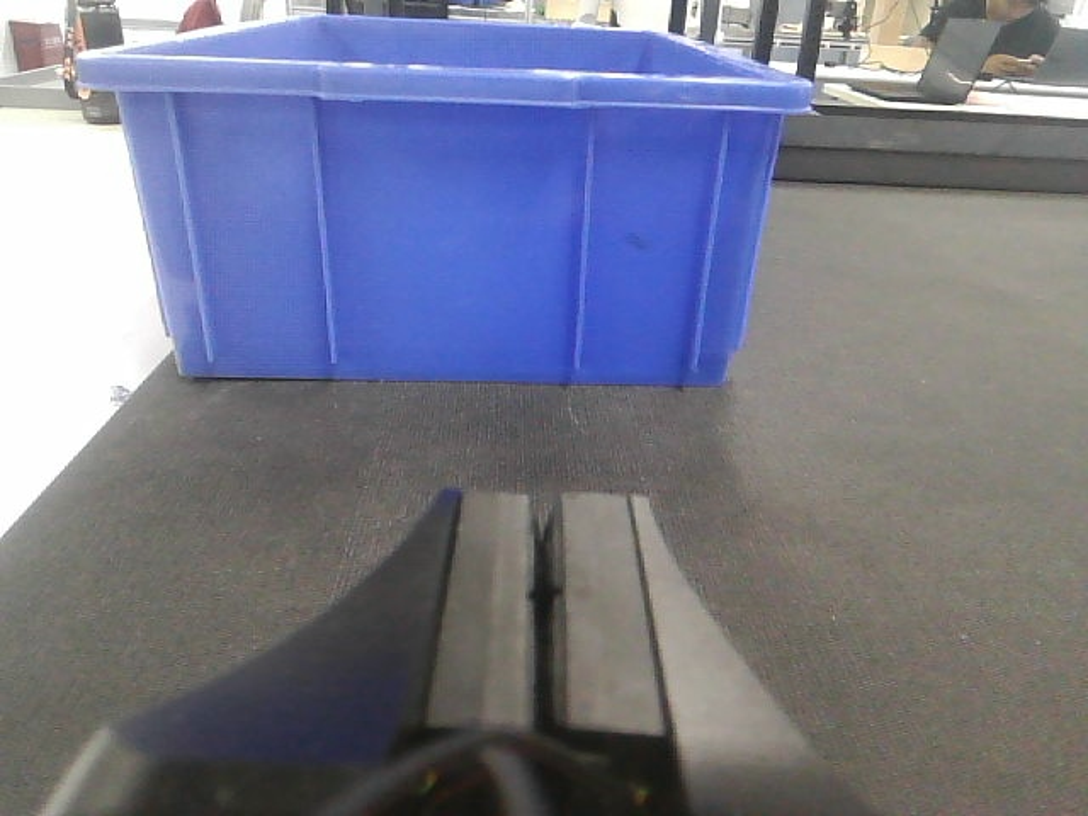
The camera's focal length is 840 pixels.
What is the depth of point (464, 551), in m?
0.098
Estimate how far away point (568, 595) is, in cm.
9.0
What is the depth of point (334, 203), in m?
0.424
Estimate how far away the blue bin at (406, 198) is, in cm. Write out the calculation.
True size ≈ 32.2 cm
Edges: (138, 194), (768, 204)
Apparent size = sqrt((768 - 138)^2 + (204 - 194)^2) = 630 px
Distance from the camera = focal length * true size / apparent size = 840 * 32.2 / 630 = 42.9 cm
